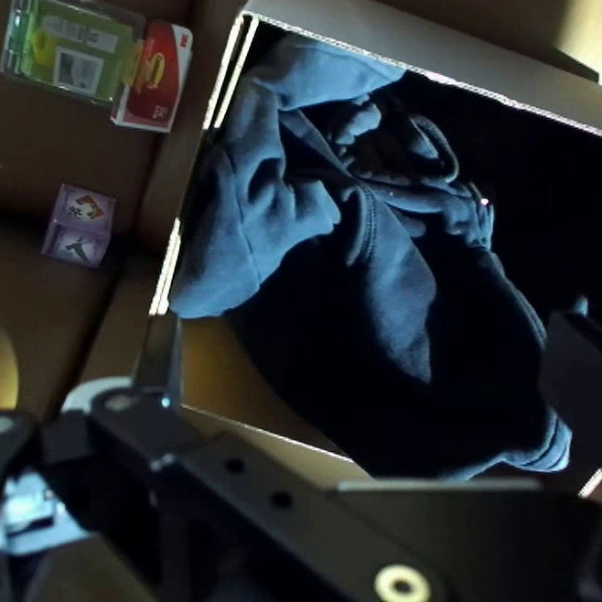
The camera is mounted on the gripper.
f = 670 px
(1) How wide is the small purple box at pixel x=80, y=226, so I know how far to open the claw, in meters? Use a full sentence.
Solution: From the image, the width of the small purple box at pixel x=80, y=226 is estimated at 0.066 m.
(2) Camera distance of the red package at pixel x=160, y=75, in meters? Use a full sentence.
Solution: The range from the camera to the red package at pixel x=160, y=75 is 0.698 m.
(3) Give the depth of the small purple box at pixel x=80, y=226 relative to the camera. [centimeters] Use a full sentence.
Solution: The small purple box at pixel x=80, y=226 lies at roughly 73.3 cm from the camera.
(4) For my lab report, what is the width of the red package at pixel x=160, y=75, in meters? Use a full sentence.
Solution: From the image, the width of the red package at pixel x=160, y=75 is estimated at 0.051 m.
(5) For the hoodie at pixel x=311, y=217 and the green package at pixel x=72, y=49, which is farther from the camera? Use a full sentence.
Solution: Looking at the hoodie at pixel x=311, y=217 and the green package at pixel x=72, y=49, the one further back is the green package.
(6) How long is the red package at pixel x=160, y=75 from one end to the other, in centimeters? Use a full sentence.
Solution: At its longest, the red package at pixel x=160, y=75 measures roughly 11.2 cm.
